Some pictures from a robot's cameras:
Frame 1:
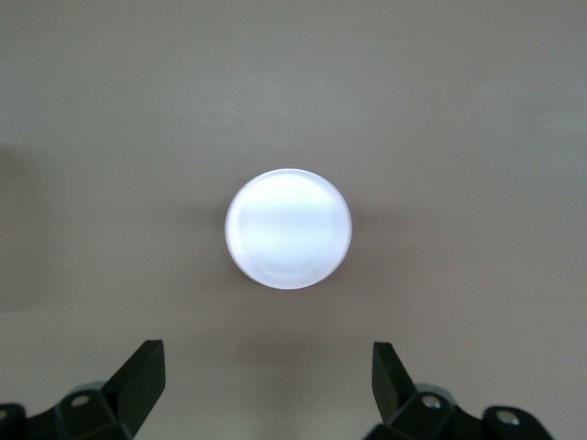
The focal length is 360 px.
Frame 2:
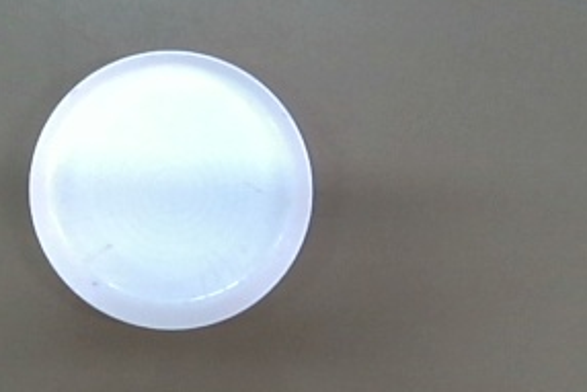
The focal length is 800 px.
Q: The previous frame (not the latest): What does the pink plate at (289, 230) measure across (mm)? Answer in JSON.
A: {"value_mm": 188}
